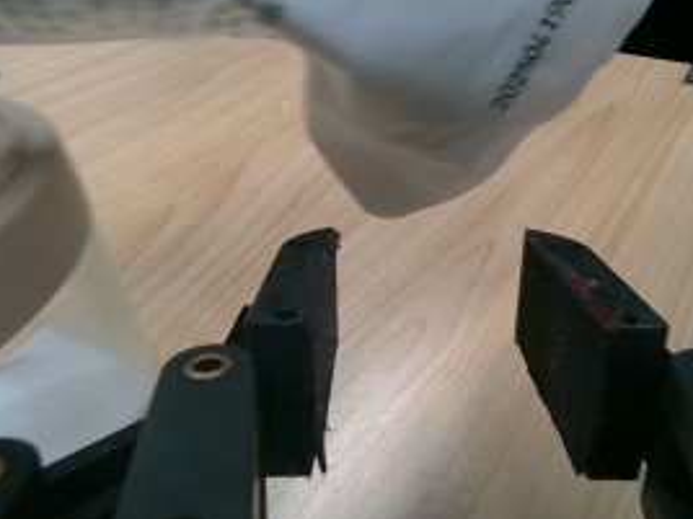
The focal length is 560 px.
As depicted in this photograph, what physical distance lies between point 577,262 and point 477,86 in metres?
0.033

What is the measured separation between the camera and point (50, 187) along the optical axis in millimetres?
90

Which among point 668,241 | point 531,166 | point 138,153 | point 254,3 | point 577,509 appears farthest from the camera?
point 138,153

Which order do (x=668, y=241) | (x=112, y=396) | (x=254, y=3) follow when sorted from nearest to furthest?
(x=254, y=3)
(x=112, y=396)
(x=668, y=241)

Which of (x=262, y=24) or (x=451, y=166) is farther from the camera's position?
(x=451, y=166)

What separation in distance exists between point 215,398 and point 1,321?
38 mm

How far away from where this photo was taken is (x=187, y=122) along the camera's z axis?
31.6 centimetres

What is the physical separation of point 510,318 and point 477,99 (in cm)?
12.0

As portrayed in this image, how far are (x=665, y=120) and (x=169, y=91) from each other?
28.6cm

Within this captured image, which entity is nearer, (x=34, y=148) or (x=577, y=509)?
(x=34, y=148)

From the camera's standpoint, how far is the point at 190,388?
2.60 inches

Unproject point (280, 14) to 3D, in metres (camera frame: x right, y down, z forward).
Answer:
(-0.007, -0.028, 0.064)

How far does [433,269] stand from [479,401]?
0.059 m

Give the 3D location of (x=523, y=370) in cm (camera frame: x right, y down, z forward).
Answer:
(5.3, 3.3, 16.5)

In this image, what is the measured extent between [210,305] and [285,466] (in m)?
0.127

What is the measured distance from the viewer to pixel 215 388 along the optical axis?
66 millimetres

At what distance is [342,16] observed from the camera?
0.214 feet

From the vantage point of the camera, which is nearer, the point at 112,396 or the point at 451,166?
the point at 451,166

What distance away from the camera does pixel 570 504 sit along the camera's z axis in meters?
0.133

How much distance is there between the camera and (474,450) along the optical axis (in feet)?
0.481

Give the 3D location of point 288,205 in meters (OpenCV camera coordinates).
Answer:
(-0.025, -0.023, 0.243)

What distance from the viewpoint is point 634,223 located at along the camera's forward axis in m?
0.216

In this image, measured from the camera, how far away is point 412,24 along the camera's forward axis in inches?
2.64
